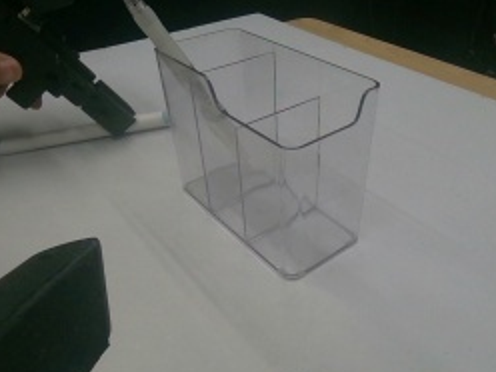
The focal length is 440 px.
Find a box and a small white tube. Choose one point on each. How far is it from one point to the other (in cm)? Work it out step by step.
Box: pixel (239, 147), depth ≈ 22.3 cm
Small white tube: pixel (149, 121), depth ≈ 38.8 cm
Gap across the image ≈ 10.7 cm
Depth gap = 38.8 - 22.3 = 16.5 cm
Straight-line distance = sqrt(gap across the image^2 + depth gap^2) = sqrt(10.7^2 + 16.5^2) = 19.7 cm
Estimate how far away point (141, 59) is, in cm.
53.4
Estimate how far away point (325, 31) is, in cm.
66.7
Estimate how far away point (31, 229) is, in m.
0.289
